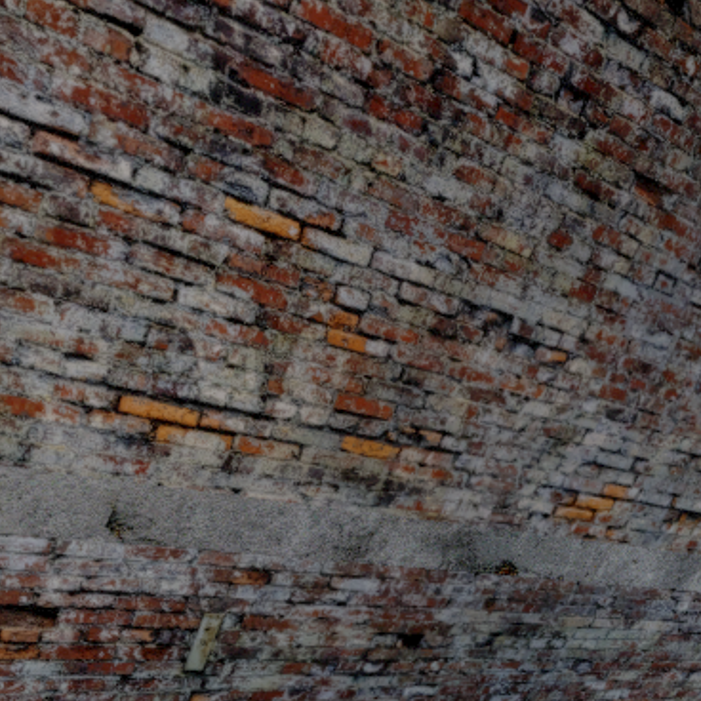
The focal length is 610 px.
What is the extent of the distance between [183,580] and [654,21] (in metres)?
3.32

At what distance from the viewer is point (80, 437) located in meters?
2.57

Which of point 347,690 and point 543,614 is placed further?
point 543,614

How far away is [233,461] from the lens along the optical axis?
277cm

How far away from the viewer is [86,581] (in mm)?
2739

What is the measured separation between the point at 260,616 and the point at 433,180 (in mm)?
2261

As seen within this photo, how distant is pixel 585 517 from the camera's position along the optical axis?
3514mm

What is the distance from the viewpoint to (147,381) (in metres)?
2.58

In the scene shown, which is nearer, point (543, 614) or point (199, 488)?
point (199, 488)

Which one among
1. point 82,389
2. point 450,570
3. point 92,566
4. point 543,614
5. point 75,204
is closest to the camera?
point 75,204

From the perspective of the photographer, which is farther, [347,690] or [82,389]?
[347,690]

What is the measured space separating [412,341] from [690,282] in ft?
5.45

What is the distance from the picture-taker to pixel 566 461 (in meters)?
3.34

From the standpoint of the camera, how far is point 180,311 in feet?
8.32

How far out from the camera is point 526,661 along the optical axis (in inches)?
147

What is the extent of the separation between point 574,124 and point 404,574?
2404mm

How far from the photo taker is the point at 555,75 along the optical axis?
2.69 meters

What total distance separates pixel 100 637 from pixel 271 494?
101 cm

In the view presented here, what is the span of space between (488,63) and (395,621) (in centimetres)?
283

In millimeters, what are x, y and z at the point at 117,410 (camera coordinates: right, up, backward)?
(-924, -259, -2576)

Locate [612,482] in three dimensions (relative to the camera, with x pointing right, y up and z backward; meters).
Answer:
(1.60, -0.81, -3.50)

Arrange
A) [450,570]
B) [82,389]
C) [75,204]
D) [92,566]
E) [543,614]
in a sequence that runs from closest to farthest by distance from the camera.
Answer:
[75,204], [82,389], [92,566], [450,570], [543,614]

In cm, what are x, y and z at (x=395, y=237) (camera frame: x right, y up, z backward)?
(21, 47, -269)
